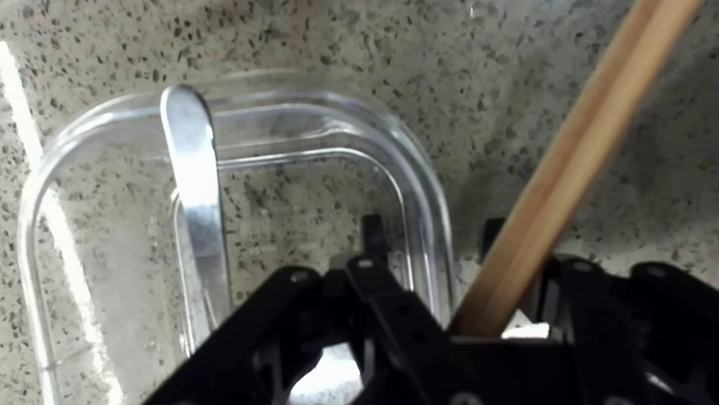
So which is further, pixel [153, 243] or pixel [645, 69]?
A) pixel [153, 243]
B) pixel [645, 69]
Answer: A)
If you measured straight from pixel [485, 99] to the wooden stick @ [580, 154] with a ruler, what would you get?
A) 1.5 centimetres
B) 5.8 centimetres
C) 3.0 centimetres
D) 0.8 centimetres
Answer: B)
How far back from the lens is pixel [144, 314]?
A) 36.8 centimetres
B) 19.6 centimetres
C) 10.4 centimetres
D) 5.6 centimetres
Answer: B)
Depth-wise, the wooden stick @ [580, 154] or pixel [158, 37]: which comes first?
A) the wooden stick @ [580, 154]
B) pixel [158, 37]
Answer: A)
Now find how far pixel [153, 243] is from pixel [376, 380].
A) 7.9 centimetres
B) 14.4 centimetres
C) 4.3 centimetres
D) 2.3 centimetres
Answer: B)
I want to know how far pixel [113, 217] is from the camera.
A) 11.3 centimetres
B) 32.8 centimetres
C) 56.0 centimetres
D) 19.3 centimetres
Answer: D)
